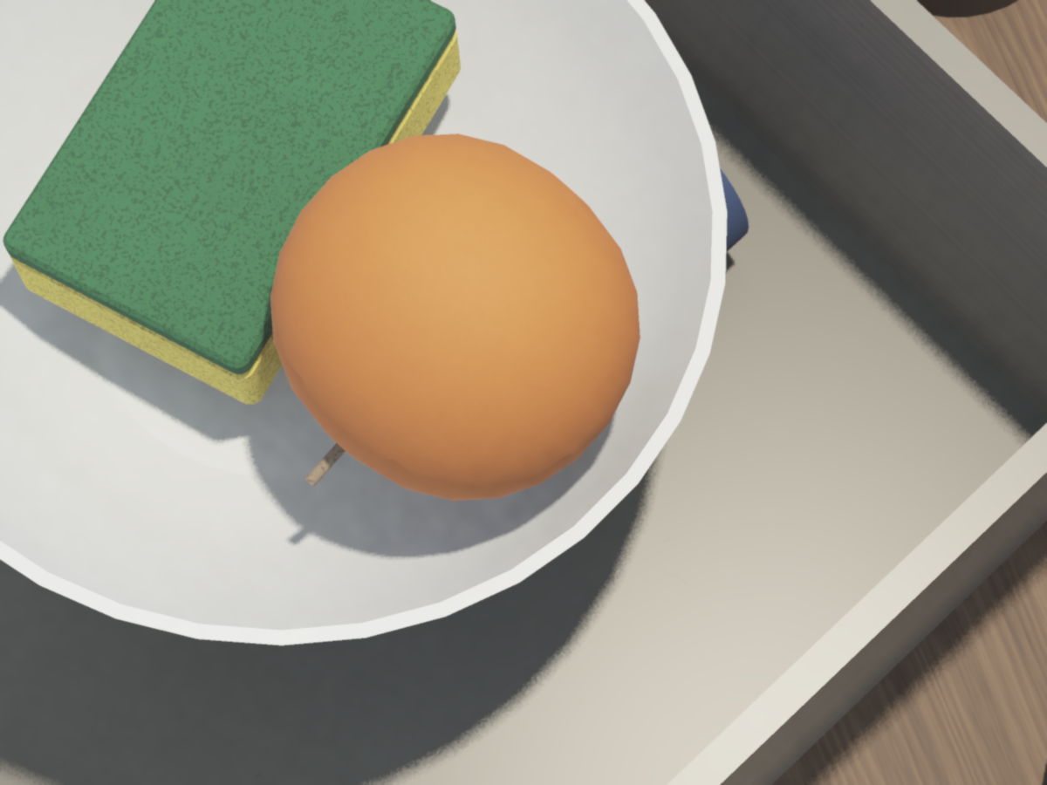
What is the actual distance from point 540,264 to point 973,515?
9.9cm

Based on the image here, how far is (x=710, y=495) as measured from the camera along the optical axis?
28.26 inches

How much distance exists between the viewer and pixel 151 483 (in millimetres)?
655

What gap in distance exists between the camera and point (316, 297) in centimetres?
58.8

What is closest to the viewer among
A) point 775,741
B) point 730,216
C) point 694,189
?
point 775,741

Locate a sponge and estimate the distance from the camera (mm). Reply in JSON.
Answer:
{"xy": [221, 167], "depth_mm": 636}

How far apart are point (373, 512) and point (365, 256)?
0.089m

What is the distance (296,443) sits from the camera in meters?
0.664

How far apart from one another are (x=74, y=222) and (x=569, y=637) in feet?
0.521

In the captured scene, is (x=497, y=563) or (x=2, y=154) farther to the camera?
(x=2, y=154)

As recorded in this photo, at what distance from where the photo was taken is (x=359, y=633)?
59.5 cm

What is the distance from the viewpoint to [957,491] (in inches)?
28.27

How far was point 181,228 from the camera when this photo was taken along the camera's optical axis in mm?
632

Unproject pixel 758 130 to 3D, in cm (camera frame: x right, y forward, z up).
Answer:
(5.7, 73.9, 6.4)

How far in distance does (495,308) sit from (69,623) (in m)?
0.179

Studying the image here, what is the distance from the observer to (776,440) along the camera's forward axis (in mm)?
722

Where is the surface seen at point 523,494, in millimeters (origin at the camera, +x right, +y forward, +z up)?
(0, 642, -22)
